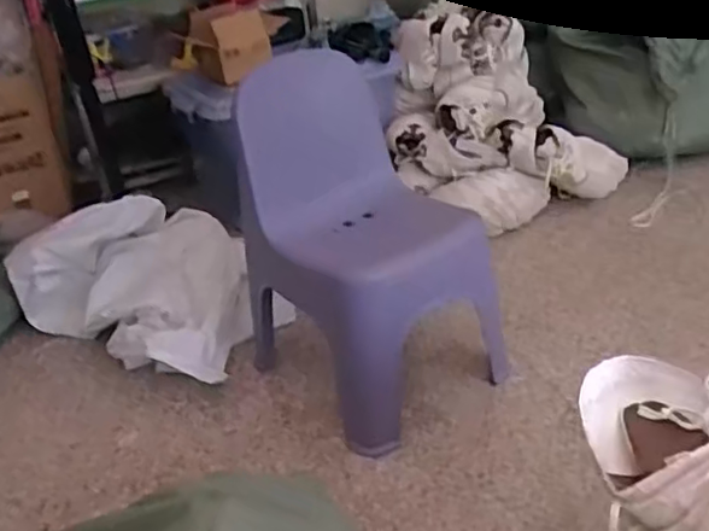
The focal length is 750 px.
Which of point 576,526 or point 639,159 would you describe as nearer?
point 576,526

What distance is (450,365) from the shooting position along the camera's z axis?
1.446m

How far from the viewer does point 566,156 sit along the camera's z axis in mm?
1805

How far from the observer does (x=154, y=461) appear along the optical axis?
121.8cm

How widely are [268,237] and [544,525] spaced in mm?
607

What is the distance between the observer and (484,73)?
75.16 inches

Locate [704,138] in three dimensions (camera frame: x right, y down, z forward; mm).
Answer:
(918, -333, 1957)

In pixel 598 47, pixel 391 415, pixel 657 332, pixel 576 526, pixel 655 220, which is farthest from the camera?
pixel 598 47

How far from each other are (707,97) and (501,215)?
64.8 centimetres

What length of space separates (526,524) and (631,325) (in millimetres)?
553

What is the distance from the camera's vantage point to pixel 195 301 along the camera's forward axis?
4.821ft

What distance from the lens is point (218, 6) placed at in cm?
214.5

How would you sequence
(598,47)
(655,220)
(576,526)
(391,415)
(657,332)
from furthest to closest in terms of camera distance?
(598,47) → (655,220) → (657,332) → (391,415) → (576,526)

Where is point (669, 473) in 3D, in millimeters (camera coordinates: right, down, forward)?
(302, 199, 715)

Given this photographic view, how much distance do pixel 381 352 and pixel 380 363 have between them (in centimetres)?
1.8

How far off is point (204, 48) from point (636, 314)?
1321 millimetres

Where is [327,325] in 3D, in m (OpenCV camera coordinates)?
(-0.045, 0.099, 1.237)

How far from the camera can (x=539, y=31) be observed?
2.003 meters

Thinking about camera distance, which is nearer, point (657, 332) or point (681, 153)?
point (657, 332)

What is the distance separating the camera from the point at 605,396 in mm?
835

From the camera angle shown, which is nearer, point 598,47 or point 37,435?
point 37,435

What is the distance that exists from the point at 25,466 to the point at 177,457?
254mm

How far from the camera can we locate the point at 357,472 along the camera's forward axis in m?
1.174
